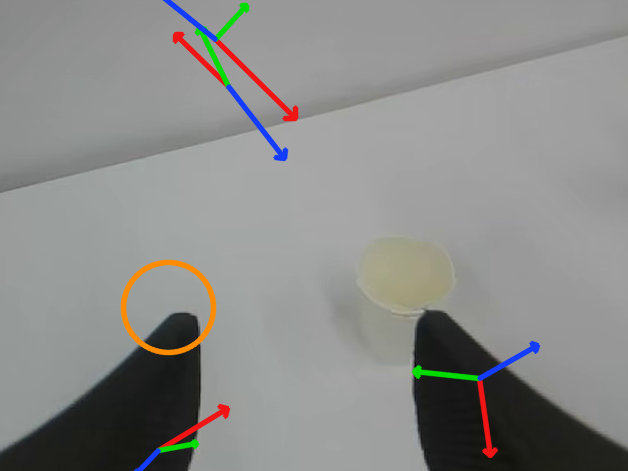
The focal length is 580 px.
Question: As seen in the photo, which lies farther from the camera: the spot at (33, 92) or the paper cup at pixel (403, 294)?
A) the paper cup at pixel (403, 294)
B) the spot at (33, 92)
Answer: B

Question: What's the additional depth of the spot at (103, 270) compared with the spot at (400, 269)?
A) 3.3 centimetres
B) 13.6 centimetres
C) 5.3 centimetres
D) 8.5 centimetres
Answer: D

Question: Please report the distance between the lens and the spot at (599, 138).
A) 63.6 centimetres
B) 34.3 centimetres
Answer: A

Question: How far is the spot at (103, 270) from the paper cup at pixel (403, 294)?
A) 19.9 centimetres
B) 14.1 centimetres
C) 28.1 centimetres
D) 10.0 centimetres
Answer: C

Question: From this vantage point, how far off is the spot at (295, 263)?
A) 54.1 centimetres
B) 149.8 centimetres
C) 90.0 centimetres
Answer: A

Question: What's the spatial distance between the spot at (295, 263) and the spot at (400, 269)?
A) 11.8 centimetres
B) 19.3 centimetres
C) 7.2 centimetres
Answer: A

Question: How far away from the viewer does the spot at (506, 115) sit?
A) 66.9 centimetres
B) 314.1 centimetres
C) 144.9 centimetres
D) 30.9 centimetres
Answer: A

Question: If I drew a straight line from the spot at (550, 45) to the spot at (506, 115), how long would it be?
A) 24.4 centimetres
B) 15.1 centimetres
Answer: B

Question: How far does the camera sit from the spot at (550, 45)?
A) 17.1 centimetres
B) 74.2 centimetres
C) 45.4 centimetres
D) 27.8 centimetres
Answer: B

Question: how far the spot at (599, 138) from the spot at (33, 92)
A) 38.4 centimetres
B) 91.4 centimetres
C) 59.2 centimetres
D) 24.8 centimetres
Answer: C

